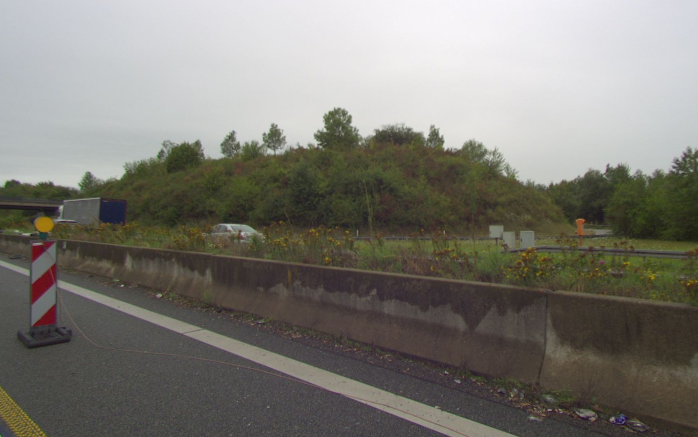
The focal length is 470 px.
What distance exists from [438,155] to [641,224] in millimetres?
38415

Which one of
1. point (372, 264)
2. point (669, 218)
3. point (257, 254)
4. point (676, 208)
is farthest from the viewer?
point (669, 218)

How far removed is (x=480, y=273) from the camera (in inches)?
221

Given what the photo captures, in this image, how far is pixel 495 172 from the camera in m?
72.8

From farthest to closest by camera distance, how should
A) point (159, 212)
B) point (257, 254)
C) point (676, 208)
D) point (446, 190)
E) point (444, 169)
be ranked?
point (159, 212), point (444, 169), point (446, 190), point (676, 208), point (257, 254)

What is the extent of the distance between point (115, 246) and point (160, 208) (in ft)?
212

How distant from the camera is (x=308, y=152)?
2969 inches

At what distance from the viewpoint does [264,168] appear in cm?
7231

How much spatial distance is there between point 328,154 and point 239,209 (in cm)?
1524

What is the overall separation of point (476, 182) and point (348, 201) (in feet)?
55.4

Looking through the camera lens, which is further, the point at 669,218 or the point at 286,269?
the point at 669,218

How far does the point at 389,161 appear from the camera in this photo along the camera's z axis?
6952 centimetres

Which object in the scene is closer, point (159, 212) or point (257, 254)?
point (257, 254)

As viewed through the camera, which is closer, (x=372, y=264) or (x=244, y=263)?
(x=372, y=264)

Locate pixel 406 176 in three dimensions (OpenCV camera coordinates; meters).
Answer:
(7.88, -5.64, 64.06)

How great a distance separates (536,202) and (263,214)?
42467 mm

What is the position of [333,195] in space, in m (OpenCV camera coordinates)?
(-1.91, -2.85, 59.40)

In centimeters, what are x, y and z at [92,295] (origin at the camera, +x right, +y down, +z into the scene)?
(-490, 144, 932)

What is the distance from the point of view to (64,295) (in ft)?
31.2

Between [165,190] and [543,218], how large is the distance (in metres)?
59.8

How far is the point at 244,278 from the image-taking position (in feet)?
24.2

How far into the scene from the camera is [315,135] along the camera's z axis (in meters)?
76.2

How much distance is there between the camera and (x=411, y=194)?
2359 inches
